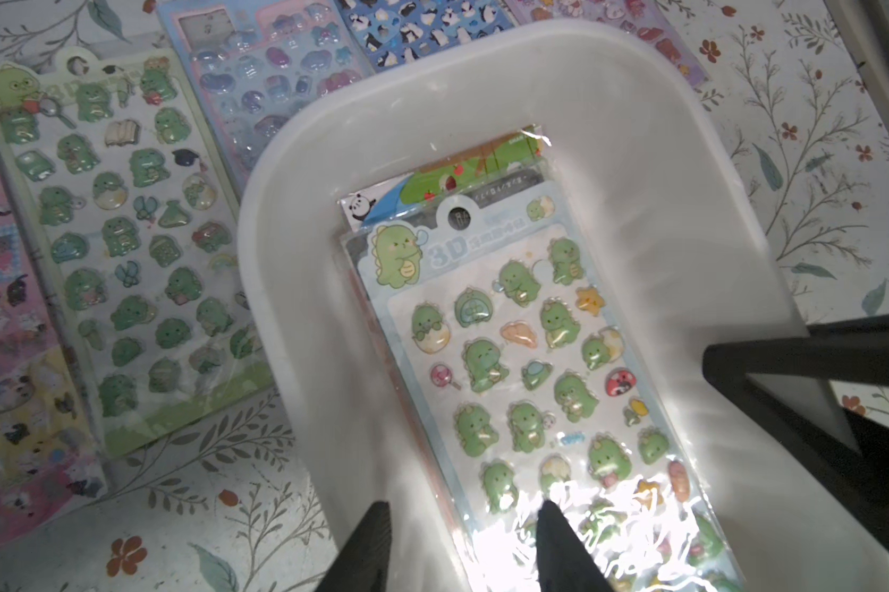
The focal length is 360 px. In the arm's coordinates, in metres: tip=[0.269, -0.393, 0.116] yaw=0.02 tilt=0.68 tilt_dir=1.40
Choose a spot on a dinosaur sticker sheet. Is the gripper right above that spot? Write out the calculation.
Dinosaur sticker sheet: at (509, 341)
Where the gripper would land: (441, 476)
Error right in the picture ≈ 0.028 m
Error up in the picture ≈ 0.050 m
Picture right, in the arm's axes = (cos(yaw), sin(yaw)) = (cos(0.02), sin(0.02)) = (1.000, 0.020)
Picture up, in the arm's axes = (-sin(yaw), cos(yaw)) = (-0.020, 1.000)
Move = error right × picture right + error up × picture up = 0.028 × (1.000, 0.020) + 0.050 × (-0.020, 1.000) = (0.027, 0.051) m
Target = tip + move = (0.269, -0.393) + (0.027, 0.051) = (0.296, -0.342) m
Length of the move = √(0.027² + 0.051²) = 0.058 m
Lined up (within 0.02 m)? 0.058 ≥ 0.02, so no
